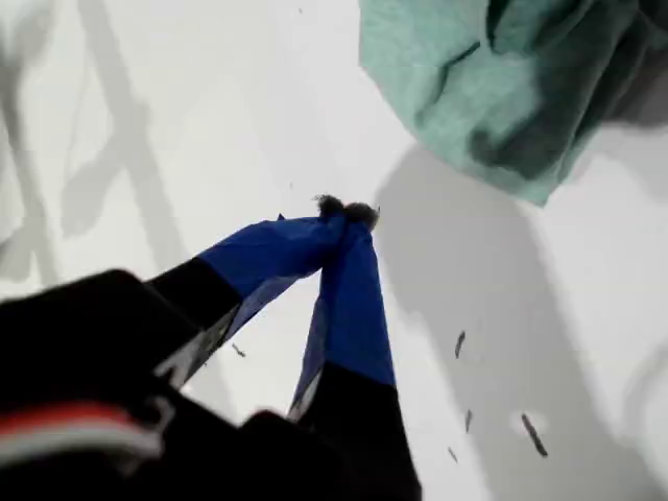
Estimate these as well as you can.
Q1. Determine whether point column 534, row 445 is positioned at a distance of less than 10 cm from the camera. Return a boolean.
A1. false

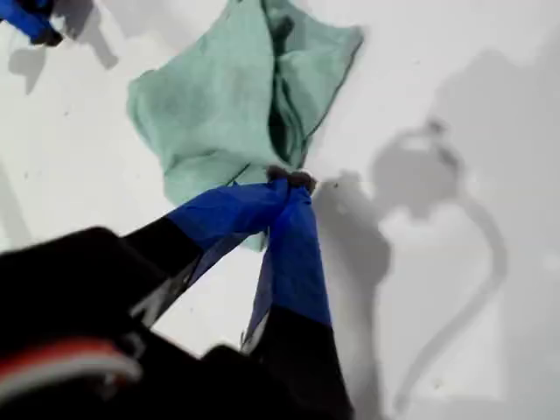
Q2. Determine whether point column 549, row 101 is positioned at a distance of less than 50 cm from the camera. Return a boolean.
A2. true

